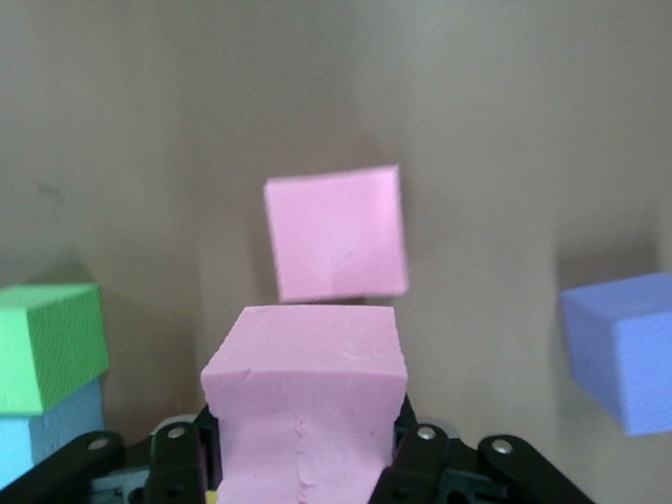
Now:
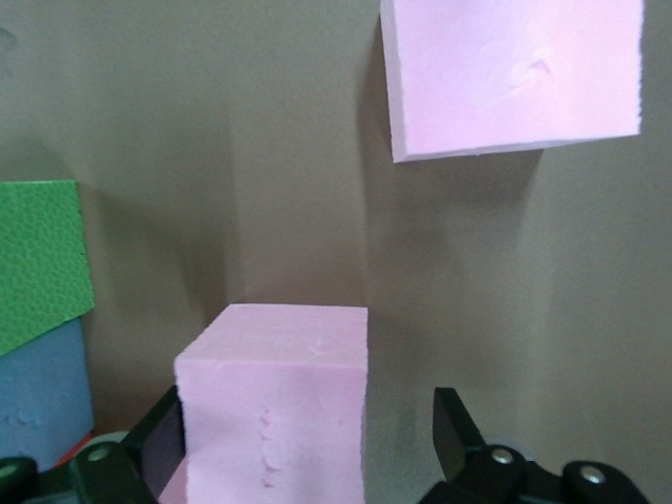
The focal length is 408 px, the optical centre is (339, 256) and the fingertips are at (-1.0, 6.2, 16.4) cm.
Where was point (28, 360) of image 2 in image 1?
[66, 406]
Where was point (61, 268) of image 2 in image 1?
[88, 343]
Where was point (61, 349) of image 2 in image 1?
[86, 398]
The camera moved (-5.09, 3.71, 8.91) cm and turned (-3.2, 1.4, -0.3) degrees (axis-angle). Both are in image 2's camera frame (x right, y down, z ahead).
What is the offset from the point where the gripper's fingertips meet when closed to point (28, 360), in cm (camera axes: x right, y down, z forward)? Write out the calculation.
In image 1: (66, 406)
Lens distortion: small
Corrected for the turn = (66, 406) rotated by (3.2, -1.4, 0.3) degrees = (56, 381)
Disparity in x = 56 - 28 = 28 px
Pixels from centre = 56 - 339 = -283 px
Depth = (focal length * move right - pixels from centre * move ahead) / disparity = (408 * (-5.09) - (-283) * 8.91) / 28 = (-2076.72 - (-2521.53)) / 28 = 444.81 / 28 = 15.9 cm
Right of the camera: about -12.3 cm
Down from the camera: about 4.2 cm
Offset = (right, down, depth) - fingertips = (-12.3, 4.2, 15.9) - (-1.0, 6.2, 16.4) = (-11.3, -2.0, -0.5) cm
Would closing now pinch that exact spot? no
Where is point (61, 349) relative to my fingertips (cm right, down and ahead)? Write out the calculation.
In image 1: (86, 398)
Lens distortion: small
Corrected for the turn = (86, 398) rotated by (3.2, -1.4, 0.3) degrees = (76, 374)
Disparity in y = 374 - 349 = 25 px
Pixels from centre = 374 - 256 = 118 px
Depth = (focal length * move down - pixels from centre * move ahead) / disparity = (408 * 3.71 - 118 * 8.91) / 25 = (1513.68 - 1051.38) / 25 = 462.3 / 25 = 18.5 cm
Right of the camera: about -12.8 cm
Down from the camera: about 4.2 cm
Offset = (right, down, depth) - fingertips = (-12.8, 4.2, 18.5) - (-1.0, 6.2, 16.4) = (-11.8, -2.0, 2.1) cm
Would closing now pinch that exact spot? no
